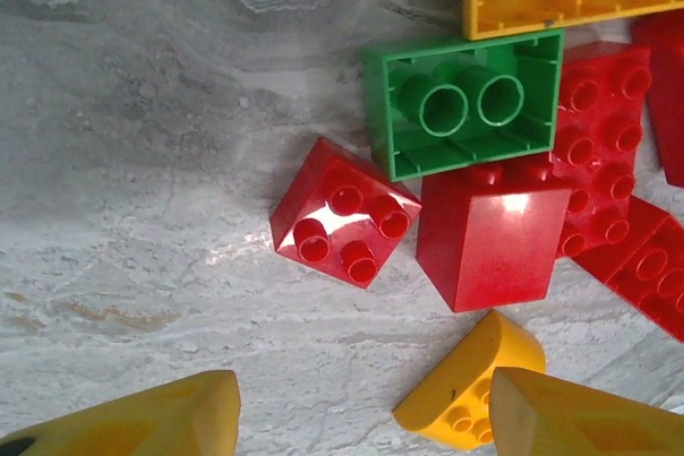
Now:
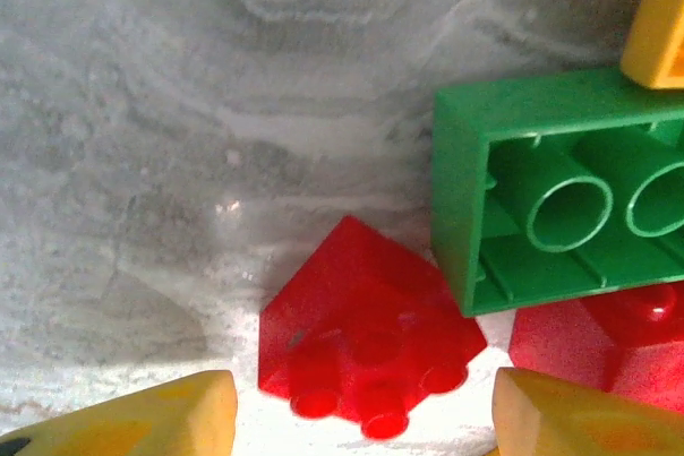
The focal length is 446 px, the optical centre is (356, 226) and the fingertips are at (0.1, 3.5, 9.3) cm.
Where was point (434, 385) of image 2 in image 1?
[391, 234]
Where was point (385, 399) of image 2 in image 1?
[361, 250]
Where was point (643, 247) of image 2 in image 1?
[495, 137]
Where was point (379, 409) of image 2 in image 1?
[358, 256]
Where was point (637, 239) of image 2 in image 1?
[488, 128]
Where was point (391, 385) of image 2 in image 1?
[363, 241]
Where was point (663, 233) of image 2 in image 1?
[503, 124]
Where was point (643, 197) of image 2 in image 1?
[485, 98]
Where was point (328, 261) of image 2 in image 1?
[310, 167]
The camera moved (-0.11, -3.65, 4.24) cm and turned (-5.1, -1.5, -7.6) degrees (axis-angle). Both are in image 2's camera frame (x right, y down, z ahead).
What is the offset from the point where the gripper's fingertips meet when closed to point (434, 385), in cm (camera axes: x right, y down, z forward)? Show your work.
Match in image 1: (391, 234)
Lens distortion: small
Without the rotation = (391, 234) rotated by (5.1, 1.5, 7.6) degrees = (404, 200)
Shift in y = 200 - 385 = -185 px
Pixels from centre = 200 - 226 = -26 px
Depth = (focal length * move down - pixels from centre * move ahead) / shift = (446 * (-3.65) - (-26) * 4.24) / (-185) = (-1627.9 - (-110.24)) / (-185) = -1517.66 / (-185) = 8.2 cm
Right of the camera = (x - centre x) * depth / focal length = (434 - 356) * 8.2 / 446 = 1.4 cm
Down from the camera = (y - centre y) * depth / focal length = (385 - 226) * 8.2 / 446 = 2.9 cm
From the fingertips = (right, down, depth) - fingertips = (1.4, 2.9, 8.2) - (0.1, 3.5, 9.3) = (1.3, -0.6, -1.1) cm
Between the fingers? yes
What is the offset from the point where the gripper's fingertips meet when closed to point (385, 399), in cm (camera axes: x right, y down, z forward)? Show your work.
Match in image 1: (361, 250)
Lens distortion: small
Without the rotation = (361, 250) rotated by (5.1, 1.5, 7.6) degrees = (372, 212)
Shift in y = 212 - 399 = -187 px
Pixels from centre = 212 - 226 = -14 px
Depth = (focal length * move down - pixels from centre * move ahead) / shift = (446 * (-3.65) - (-14) * 4.24) / (-187) = (-1627.9 - (-59.36)) / (-187) = -1568.54 / (-187) = 8.4 cm
Right of the camera = (x - centre x) * depth / focal length = (385 - 356) * 8.4 / 446 = 0.5 cm
Down from the camera = (y - centre y) * depth / focal length = (399 - 226) * 8.4 / 446 = 3.3 cm
From the fingertips = (right, down, depth) - fingertips = (0.5, 3.3, 8.4) - (0.1, 3.5, 9.3) = (0.4, -0.2, -0.9) cm
Between the fingers? yes
